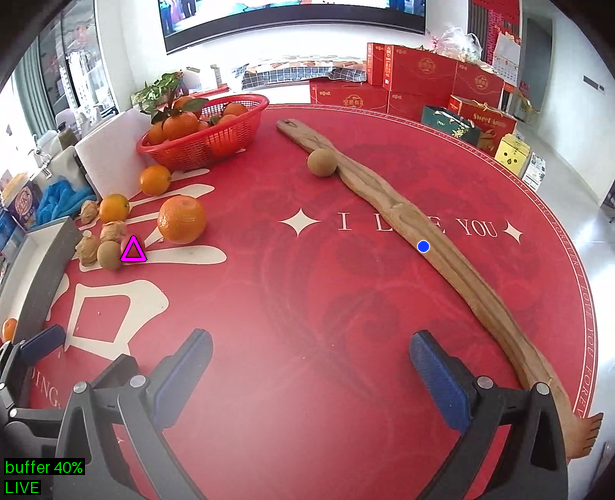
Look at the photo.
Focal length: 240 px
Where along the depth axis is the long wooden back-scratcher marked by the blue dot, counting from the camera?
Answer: about 14 centimetres
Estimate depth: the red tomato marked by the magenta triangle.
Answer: about 14 centimetres
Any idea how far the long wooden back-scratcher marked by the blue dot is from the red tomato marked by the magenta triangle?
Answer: about 21 centimetres
